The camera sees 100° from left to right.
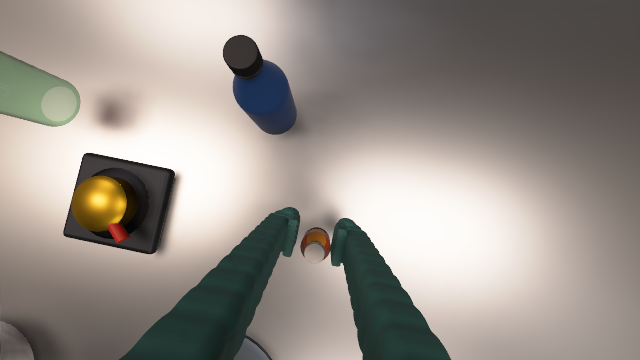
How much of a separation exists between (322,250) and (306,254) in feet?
0.062

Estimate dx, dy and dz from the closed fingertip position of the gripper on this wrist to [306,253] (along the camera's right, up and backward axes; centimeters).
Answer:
(-1.0, -2.4, -1.2)

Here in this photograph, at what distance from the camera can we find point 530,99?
415 mm

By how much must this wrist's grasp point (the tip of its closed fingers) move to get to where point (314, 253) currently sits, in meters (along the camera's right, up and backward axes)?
(-0.001, -0.023, -0.012)

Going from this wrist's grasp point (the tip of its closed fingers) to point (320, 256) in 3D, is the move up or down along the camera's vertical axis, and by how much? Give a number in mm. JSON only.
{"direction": "down", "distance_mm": 27}

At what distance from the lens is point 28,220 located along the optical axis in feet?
1.353

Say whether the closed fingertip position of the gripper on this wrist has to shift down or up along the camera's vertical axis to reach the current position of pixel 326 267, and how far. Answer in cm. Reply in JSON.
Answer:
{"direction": "down", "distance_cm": 7.0}

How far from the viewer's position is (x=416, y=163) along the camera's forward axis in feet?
1.348

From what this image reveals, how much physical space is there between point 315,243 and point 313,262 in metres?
0.022

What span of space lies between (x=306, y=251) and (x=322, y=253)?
1.9 centimetres

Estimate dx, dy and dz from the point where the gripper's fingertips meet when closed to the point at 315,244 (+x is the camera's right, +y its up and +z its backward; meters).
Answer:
(0.000, -0.013, -0.013)

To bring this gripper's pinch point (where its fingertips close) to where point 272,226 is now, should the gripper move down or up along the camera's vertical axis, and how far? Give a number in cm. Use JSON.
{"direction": "up", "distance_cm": 2.1}

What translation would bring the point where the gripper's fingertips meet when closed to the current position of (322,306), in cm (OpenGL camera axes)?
(0.9, -12.7, -10.2)

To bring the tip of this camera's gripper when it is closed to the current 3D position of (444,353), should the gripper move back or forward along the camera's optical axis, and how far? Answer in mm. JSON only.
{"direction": "back", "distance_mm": 203}

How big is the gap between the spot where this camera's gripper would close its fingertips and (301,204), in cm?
11.7

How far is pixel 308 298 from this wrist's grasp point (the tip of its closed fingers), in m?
0.155

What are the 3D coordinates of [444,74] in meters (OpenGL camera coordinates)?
(0.194, 0.165, -0.419)

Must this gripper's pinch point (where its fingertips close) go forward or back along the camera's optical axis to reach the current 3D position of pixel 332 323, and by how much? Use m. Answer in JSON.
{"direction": "forward", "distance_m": 0.100}

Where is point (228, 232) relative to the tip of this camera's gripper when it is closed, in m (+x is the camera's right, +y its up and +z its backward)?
(-0.134, -0.019, -0.111)

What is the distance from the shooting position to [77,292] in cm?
40.5
